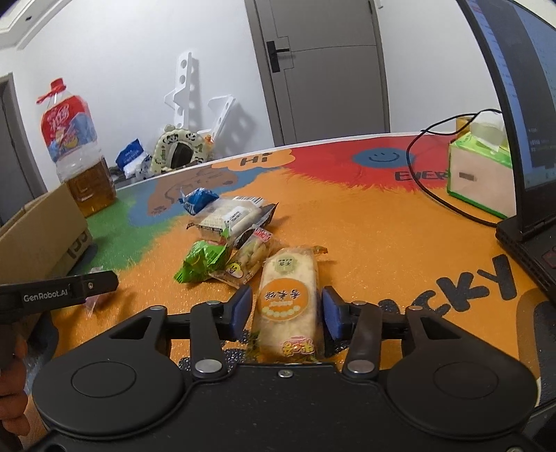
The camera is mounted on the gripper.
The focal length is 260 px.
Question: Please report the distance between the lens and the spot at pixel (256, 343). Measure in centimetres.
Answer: 11.1 centimetres

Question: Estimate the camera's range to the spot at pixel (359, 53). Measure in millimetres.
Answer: 1417 millimetres

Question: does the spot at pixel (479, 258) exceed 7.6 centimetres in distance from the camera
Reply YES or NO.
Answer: YES

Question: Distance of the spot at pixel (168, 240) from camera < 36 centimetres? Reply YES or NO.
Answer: YES

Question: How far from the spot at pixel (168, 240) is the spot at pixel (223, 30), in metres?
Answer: 1.736 metres

